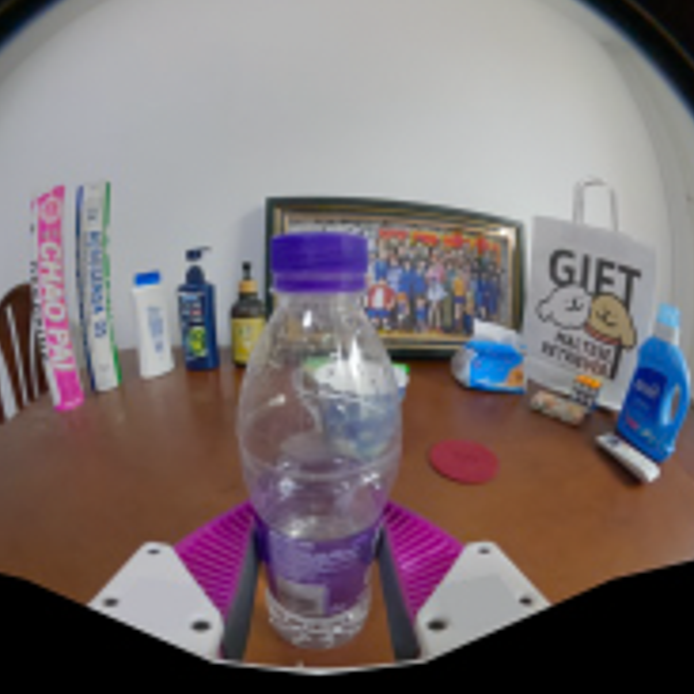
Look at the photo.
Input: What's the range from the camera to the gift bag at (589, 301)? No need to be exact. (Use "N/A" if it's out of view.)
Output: About 51 cm
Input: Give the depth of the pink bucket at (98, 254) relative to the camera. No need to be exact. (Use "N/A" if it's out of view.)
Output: N/A
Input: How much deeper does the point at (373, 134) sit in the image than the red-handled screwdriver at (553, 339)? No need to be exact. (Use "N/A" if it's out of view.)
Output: N/A
